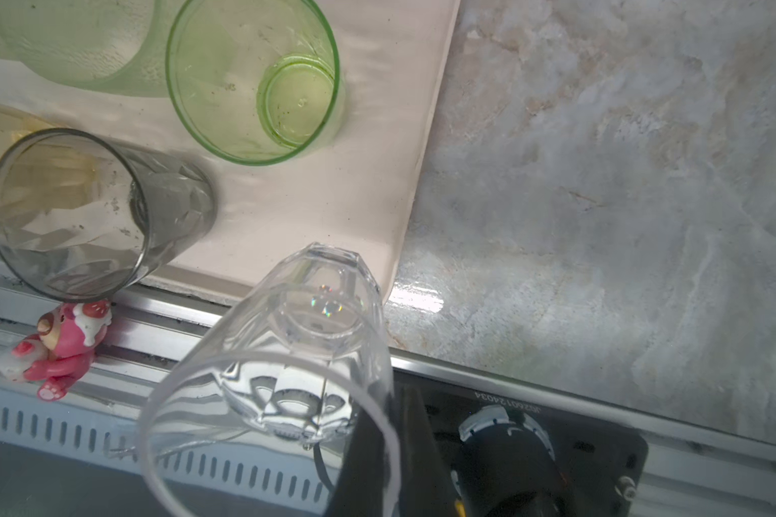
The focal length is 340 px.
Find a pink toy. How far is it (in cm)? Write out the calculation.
Pixel: (53, 356)
Endpoints: (39, 320), (87, 370)
Span in the image = √((87 - 39)² + (370 - 320)²) = 69 px
True span ≈ 4.4 cm
Distance from the camera = focal length × true span / span in the image = 340 × 4.4 / 69 = 21.7 cm
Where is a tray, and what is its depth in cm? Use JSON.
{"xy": [336, 196], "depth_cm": 22.6}
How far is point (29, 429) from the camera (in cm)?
25.2
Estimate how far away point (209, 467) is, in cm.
25.1
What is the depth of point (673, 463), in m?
0.246
